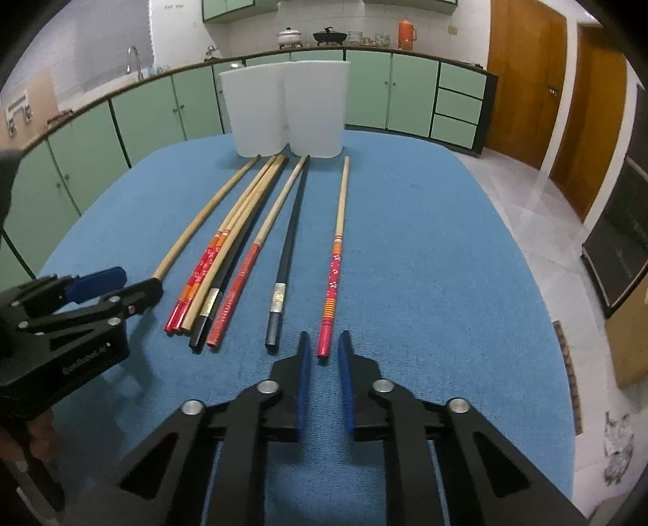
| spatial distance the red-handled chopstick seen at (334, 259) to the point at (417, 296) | 5.7 cm. |
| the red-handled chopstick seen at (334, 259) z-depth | 15.9 cm. |
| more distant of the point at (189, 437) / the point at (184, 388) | The point at (184, 388). |
